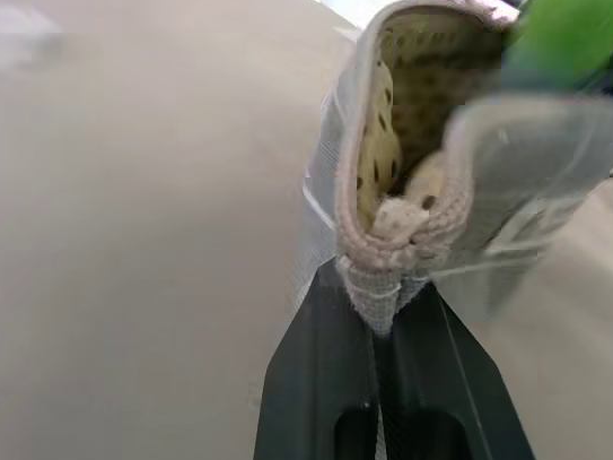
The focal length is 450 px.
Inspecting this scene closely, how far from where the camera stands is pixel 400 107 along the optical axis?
125mm

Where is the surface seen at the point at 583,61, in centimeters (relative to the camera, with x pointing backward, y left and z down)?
(-10.3, -6.6, -4.0)

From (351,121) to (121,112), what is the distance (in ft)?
0.52

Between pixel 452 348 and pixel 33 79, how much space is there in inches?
8.12

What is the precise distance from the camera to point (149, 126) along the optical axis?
0.667 ft

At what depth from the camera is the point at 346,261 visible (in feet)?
0.20

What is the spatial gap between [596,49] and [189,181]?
145 mm

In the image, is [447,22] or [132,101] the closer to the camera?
[447,22]

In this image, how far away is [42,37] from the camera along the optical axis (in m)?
0.22

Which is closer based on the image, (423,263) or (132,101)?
(423,263)

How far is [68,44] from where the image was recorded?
22.7 centimetres

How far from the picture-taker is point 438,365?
0.202 ft

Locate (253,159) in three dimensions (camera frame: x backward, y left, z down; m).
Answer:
(-0.220, 0.026, -0.034)

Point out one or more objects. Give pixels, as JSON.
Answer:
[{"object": "green highlighter", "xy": [580, 16]}]

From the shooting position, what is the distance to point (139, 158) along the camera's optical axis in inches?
7.14

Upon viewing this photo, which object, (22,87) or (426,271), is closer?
(426,271)

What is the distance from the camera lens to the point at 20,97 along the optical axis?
0.590 feet
